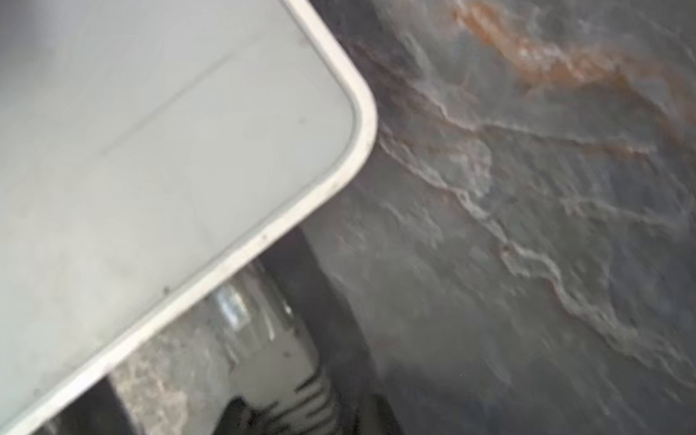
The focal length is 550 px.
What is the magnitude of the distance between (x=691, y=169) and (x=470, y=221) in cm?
4.1

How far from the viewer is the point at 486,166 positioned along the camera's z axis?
107mm

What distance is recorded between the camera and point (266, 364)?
0.094 metres

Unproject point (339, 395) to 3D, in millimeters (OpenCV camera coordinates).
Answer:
(-2, 30, 109)

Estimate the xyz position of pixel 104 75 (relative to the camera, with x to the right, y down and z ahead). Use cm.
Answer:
(-3.9, -2.1, 8.3)

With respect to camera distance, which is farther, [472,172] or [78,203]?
[472,172]

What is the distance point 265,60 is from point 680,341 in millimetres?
88

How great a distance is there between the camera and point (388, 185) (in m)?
0.107

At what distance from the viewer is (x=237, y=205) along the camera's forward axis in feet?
0.277

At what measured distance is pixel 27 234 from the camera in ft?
0.276

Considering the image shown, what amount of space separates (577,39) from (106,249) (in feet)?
0.299

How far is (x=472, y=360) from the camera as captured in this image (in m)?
0.109

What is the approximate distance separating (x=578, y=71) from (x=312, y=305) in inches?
2.57

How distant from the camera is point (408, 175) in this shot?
10.6 centimetres

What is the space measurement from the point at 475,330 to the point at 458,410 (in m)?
0.014

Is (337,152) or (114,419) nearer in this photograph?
(337,152)

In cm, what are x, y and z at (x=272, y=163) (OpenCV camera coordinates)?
(-1.2, -0.8, 8.4)

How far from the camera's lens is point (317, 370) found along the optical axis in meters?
0.095

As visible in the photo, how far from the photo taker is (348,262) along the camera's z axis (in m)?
0.108

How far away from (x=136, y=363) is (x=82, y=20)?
61 millimetres
